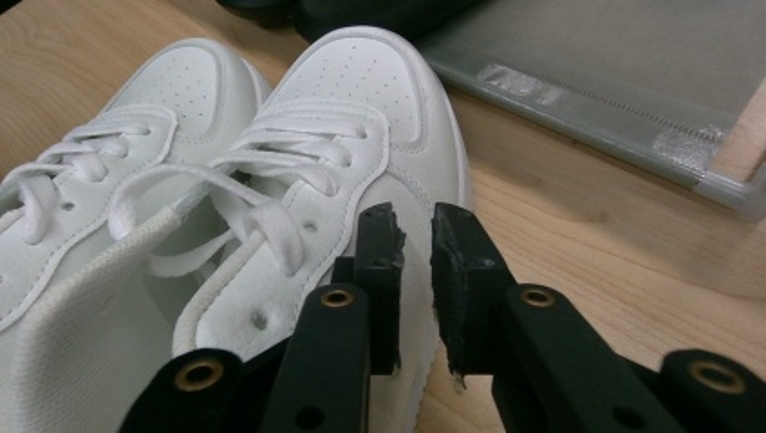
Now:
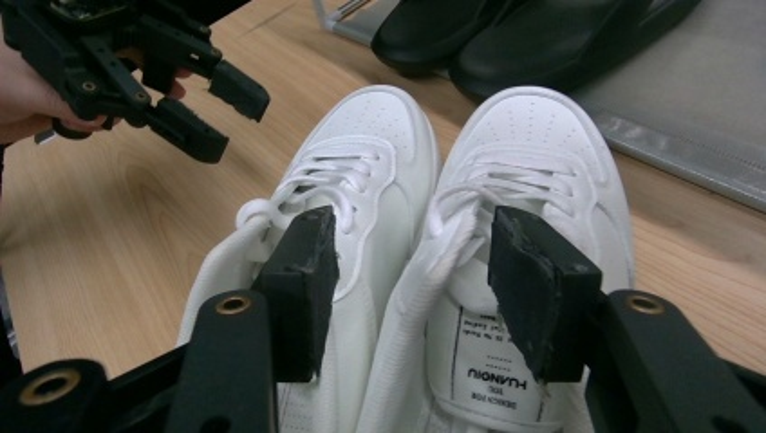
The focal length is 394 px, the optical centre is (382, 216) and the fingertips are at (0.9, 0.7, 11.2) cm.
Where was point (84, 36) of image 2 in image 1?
out of view
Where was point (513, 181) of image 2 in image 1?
[281, 151]
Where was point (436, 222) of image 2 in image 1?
[119, 223]
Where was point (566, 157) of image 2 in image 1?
[365, 114]
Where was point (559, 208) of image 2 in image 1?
[311, 185]
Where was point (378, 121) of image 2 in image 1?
[175, 84]
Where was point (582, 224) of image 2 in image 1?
[343, 204]
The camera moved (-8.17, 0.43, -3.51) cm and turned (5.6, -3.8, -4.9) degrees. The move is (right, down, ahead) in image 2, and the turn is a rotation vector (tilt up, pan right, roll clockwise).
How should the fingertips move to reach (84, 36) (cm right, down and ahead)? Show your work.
In image 1: out of view, so can't triangulate
Estimated depth: about 20.6 cm
Right of the camera: about -15.8 cm
Down from the camera: about -9.5 cm
From the fingertips = (right, down, depth) - fingertips = (-15.8, -9.5, 20.6) - (0.9, 0.7, 11.2) = (-16.7, -10.2, 9.4) cm
Would closing now pinch that exact spot? no
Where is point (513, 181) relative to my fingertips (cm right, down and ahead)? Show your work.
In image 1: (281, 151)
Lens distortion: small
Without the rotation = (281, 151) rotated by (-5.6, 3.8, 4.9) degrees = (314, 184)
Parallax in x = 314 - 513 = -199 px
Pixels from centre = 314 - 382 = -68 px
Depth = (focal length * move right - pixels from centre * move ahead) / parallax = (394 * (-8.17) - (-68) * (-3.51)) / (-199) = (-3218.98 - 238.68) / (-199) = -3457.66 / (-199) = 17.4 cm
Right of the camera = (x - centre x) * depth / focal length = (513 - 382) * 17.4 / 394 = 5.8 cm
Down from the camera = (y - centre y) * depth / focal length = (181 - 216) * 17.4 / 394 = -1.5 cm
From the fingertips = (right, down, depth) - fingertips = (5.8, -1.5, 17.4) - (0.9, 0.7, 11.2) = (4.9, -2.2, 6.2) cm
Would closing now pinch that exact spot? no
